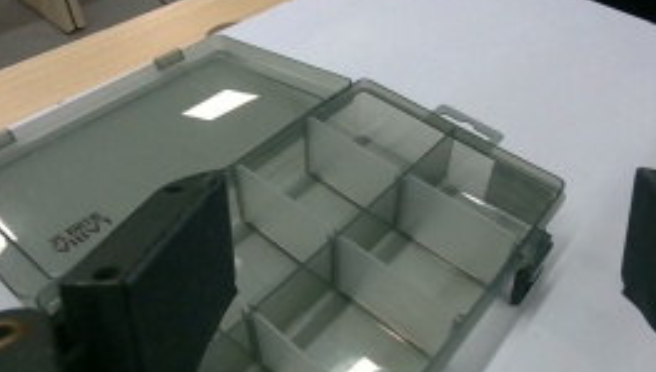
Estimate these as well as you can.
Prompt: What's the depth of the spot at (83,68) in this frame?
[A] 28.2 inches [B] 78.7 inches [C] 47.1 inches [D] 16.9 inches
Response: D

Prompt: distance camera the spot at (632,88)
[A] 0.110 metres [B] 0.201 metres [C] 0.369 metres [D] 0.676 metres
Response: C

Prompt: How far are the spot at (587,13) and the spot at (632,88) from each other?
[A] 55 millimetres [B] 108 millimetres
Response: B

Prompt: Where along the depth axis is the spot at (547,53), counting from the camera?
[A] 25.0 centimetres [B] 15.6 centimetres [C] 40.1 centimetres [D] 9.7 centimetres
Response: C

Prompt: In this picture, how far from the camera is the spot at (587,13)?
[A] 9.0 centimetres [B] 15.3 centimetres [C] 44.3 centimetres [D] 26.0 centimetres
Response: C

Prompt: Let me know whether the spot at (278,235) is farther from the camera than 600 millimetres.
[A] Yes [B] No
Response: B

